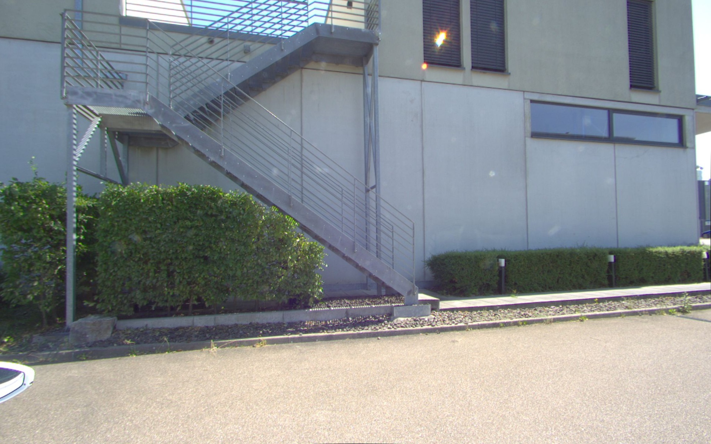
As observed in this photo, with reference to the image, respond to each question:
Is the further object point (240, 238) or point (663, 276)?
point (663, 276)

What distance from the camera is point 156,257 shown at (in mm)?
5118

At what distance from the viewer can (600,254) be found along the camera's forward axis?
325 inches

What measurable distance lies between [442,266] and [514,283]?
1568 millimetres

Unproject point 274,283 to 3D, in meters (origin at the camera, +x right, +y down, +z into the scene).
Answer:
(-1.25, 0.81, 5.57)

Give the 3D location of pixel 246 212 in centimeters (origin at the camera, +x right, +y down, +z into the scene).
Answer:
(-164, -23, 542)

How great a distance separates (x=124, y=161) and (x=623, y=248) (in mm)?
12342

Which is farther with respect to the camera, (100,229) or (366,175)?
(366,175)

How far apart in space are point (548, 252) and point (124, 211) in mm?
8051

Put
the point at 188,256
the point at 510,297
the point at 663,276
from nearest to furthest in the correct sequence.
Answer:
1. the point at 188,256
2. the point at 510,297
3. the point at 663,276

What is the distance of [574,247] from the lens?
8.30 m

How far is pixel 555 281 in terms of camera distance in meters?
7.99

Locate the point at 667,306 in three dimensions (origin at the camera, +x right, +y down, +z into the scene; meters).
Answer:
(5.80, 1.40, 6.78)

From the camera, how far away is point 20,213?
4.67 metres

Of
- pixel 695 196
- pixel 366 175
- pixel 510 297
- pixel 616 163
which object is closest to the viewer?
pixel 510 297

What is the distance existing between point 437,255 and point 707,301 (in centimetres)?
539

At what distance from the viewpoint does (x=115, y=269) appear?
5.06 meters

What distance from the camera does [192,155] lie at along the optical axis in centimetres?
745

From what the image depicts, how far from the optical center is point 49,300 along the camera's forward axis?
5.97 metres

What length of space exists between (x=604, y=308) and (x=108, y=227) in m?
8.37

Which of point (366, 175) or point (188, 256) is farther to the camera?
point (366, 175)

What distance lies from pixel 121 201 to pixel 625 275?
10237 millimetres

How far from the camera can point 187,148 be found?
7.45 m
